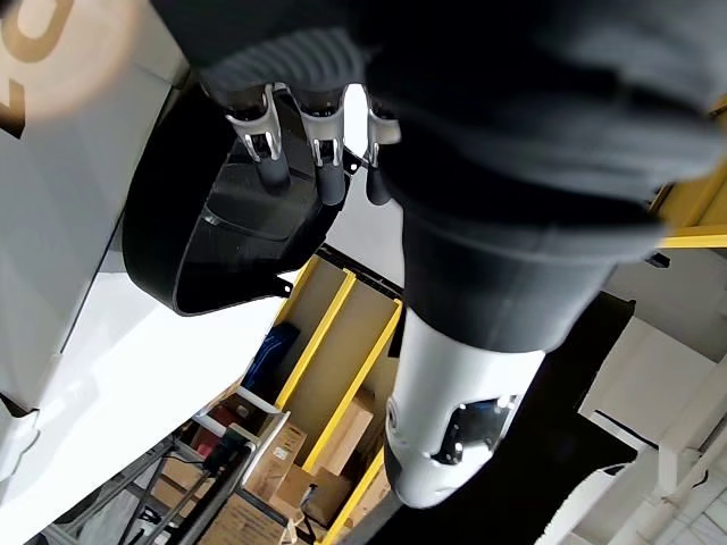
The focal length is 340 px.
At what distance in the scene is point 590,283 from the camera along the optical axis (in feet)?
0.198

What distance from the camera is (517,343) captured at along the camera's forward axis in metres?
0.069

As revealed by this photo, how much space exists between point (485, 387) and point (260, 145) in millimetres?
117

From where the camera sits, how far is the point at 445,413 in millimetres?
83

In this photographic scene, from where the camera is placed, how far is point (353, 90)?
13.83 inches

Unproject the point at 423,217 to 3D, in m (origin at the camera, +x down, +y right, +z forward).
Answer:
(-0.011, 0.009, 0.061)

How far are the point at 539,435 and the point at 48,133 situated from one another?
0.929 feet

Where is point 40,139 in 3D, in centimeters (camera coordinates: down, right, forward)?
(-7.0, -16.7, 16.8)

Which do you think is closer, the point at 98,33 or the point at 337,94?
the point at 337,94

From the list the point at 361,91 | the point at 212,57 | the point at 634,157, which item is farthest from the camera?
the point at 361,91

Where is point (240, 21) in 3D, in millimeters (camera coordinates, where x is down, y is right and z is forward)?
(-46, -24, 61)

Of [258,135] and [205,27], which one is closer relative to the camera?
[205,27]

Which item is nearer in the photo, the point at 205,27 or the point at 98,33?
the point at 205,27

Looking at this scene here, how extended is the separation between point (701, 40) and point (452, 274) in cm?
4.4

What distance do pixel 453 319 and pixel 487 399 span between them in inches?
0.93

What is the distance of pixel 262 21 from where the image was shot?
61mm

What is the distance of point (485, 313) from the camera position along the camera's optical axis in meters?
0.065

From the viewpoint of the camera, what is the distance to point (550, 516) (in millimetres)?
156

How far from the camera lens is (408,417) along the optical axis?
3.57 inches

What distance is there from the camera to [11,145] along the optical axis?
0.169 meters

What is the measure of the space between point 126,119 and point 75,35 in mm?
45

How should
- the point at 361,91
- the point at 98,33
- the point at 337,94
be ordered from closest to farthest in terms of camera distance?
1. the point at 337,94
2. the point at 98,33
3. the point at 361,91

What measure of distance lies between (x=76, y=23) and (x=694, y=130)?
0.239 metres
